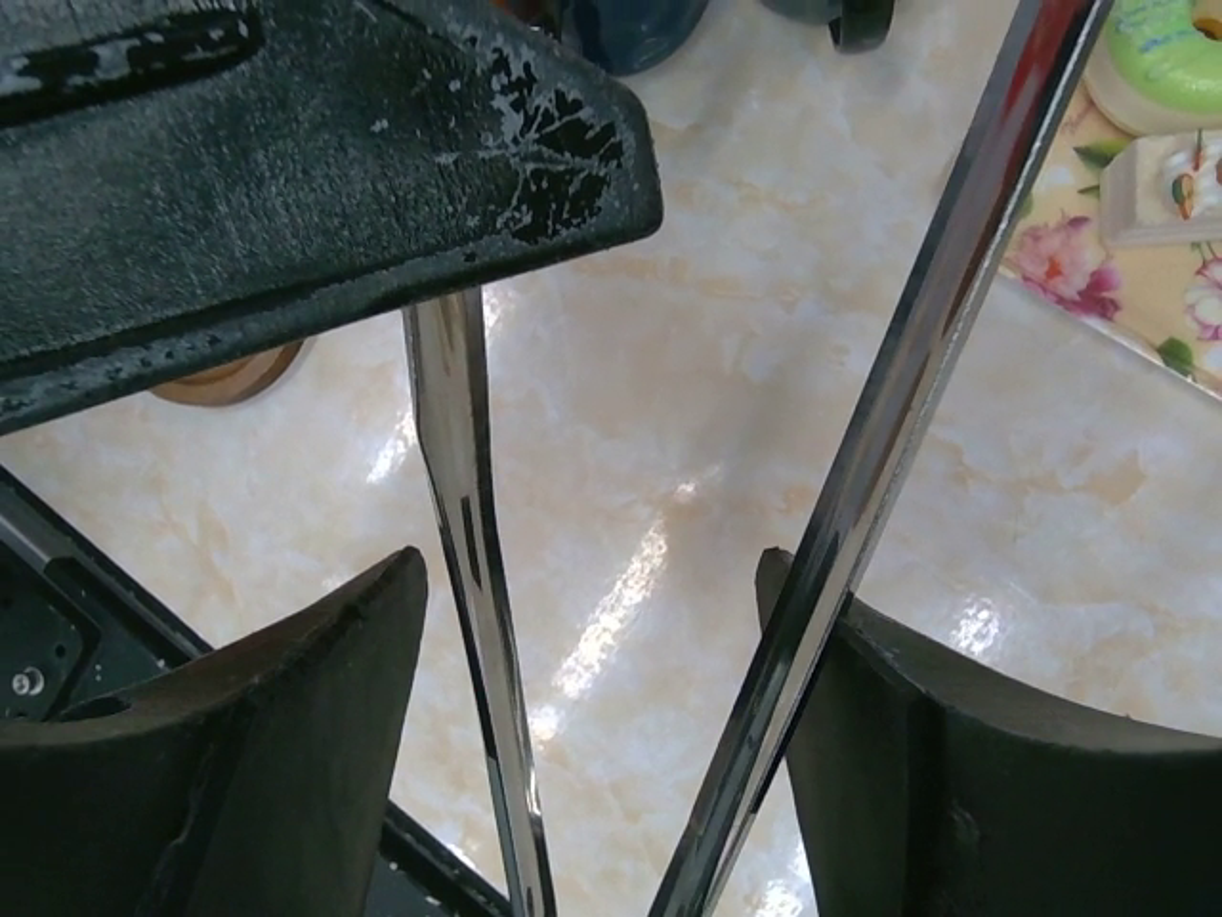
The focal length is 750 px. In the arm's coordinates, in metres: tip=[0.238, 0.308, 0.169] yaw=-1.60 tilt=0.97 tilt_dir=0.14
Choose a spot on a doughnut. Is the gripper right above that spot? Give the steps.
Doughnut: at (1156, 65)
Spot straight below the gripper: (687, 543)
Gap right in the image ≈ 0.155 m
Gap up in the image ≈ 0.155 m
Image right, in the arm's axes = (cos(yaw), sin(yaw)) = (cos(-1.60), sin(-1.60)) = (-0.029, -1.000)
Image up, in the arm's axes = (-sin(yaw), cos(yaw)) = (1.000, -0.029)
Move = gap right * image right + gap up * image up = 0.155 * (-0.029, -1.000) + 0.155 * (1.000, -0.029) = (0.151, -0.159) m
New position = tip + move = (0.238, 0.308) + (0.151, -0.159) = (0.389, 0.149) m
Distance to move = sqrt(0.151^2 + (-0.159)^2) = 0.219 m
Lined up (within 0.02 m)? 0.219 >= 0.02, so no
